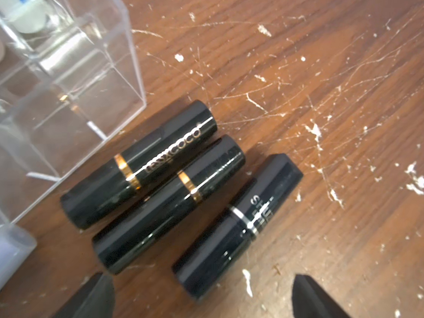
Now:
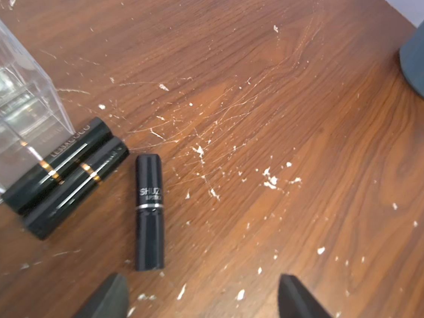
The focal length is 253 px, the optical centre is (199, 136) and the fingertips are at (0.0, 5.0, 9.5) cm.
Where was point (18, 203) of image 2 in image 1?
[81, 216]
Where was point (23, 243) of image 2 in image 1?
[84, 249]
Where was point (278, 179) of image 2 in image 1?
out of view
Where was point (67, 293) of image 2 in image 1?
out of view
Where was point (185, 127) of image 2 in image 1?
[294, 94]
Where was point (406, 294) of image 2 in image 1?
out of view
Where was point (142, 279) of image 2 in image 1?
[237, 311]
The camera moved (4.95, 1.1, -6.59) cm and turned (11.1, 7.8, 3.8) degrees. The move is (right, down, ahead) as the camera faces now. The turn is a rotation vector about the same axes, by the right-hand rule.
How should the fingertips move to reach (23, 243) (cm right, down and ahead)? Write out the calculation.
Match in image 1: (84, 249)
Lens distortion: small
Without the rotation = (84, 249) rotated by (-11.1, -7.8, -3.8) degrees = (32, 338)
Disparity in y = 338 − 243 = 95 px
Pixels from centre = 338 − 136 = 202 px
Depth = (focal length × move down − pixels from centre × move ahead) ÷ disparity = (253 × 1.1 − 202 × (-6.59)) ÷ 95 = (278.3 − (-1331.18)) ÷ 95 = 1609.48 ÷ 95 = 16.9 cm
Right of the camera ≈ -11.8 cm
Down from the camera ≈ 6.7 cm
From the fingertips = (right, down, depth) − fingertips = (-11.8, 6.7, 16.9) − (0.0, 5.0, 9.5) = (-11.8, 1.7, 7.4) cm
Would the fingertips close on that exact spot? no
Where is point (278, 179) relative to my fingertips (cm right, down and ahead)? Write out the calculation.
Match in image 1: out of view, so can't triangulate
Depth ≈ 23.3 cm
Right of the camera ≈ 7.3 cm
Down from the camera ≈ 3.7 cm
From the fingertips = (right, down, depth) − fingertips = (7.3, 3.7, 23.3) − (0.0, 5.0, 9.5) = (7.3, -1.3, 13.8) cm
Would the fingertips close on that exact spot? no
